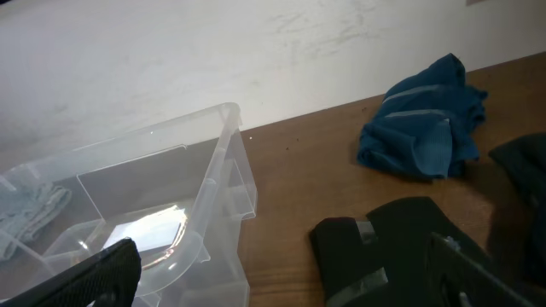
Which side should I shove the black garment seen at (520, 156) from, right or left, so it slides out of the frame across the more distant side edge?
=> right
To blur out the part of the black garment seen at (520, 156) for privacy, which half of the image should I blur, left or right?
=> right
